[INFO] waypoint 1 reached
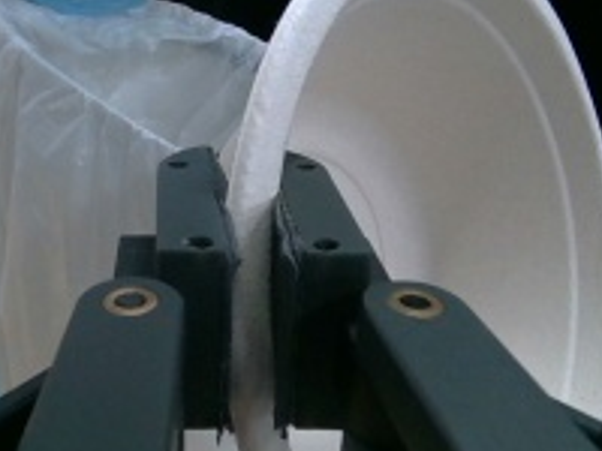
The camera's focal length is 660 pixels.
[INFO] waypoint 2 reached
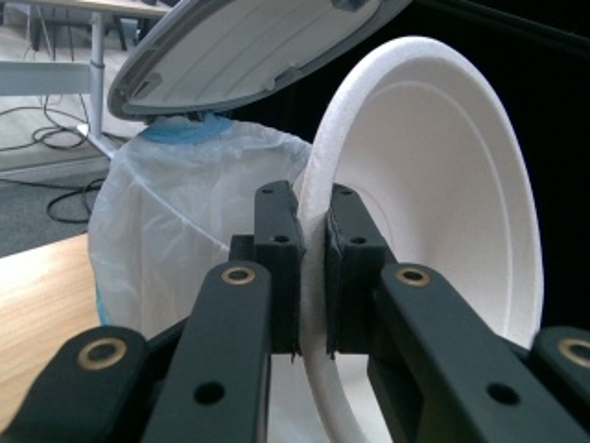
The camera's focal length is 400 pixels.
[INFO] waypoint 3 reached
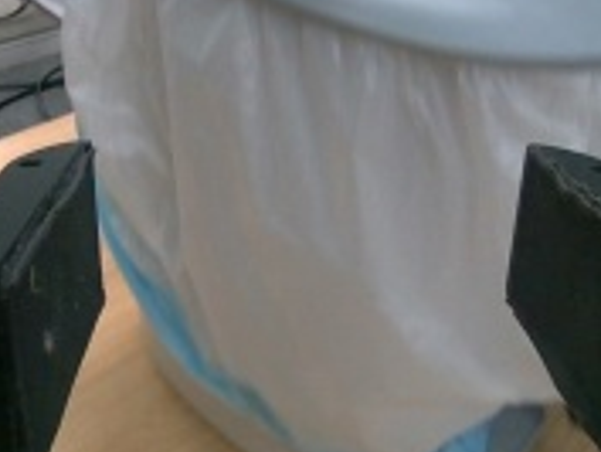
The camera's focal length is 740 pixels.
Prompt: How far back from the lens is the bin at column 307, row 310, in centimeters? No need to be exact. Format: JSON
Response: {"value_cm": 24}

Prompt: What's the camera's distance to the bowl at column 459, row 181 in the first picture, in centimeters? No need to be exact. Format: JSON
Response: {"value_cm": 21}

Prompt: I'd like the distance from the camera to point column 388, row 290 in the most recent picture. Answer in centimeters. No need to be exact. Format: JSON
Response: {"value_cm": 23}

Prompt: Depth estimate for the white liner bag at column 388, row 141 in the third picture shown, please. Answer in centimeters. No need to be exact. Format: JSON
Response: {"value_cm": 20}

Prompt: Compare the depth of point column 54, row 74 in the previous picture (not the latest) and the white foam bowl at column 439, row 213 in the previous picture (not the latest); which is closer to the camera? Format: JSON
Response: {"value": "white foam bowl at column 439, row 213 in the previous picture (not the latest)"}

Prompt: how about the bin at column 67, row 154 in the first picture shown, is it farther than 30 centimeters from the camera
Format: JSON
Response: {"value": false}

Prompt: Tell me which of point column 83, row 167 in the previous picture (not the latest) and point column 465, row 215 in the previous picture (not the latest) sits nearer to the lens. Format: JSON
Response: {"value": "point column 465, row 215 in the previous picture (not the latest)"}

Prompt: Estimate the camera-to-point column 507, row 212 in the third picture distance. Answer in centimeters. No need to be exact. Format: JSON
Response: {"value_cm": 21}

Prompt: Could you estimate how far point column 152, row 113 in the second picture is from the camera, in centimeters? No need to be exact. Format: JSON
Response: {"value_cm": 28}

